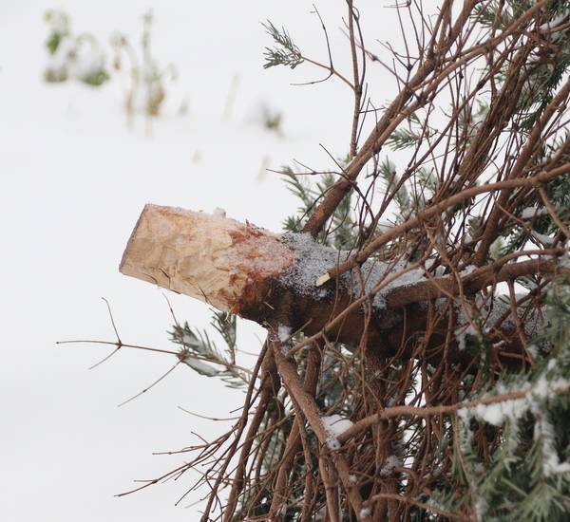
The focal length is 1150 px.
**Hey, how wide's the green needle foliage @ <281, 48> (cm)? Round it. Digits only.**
3

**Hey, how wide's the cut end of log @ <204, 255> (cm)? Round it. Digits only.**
8

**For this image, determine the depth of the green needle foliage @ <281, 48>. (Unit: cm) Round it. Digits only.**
125

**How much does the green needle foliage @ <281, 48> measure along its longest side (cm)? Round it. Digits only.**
6

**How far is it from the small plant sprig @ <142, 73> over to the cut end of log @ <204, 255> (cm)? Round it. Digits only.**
152

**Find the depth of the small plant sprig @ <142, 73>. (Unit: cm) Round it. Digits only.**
252

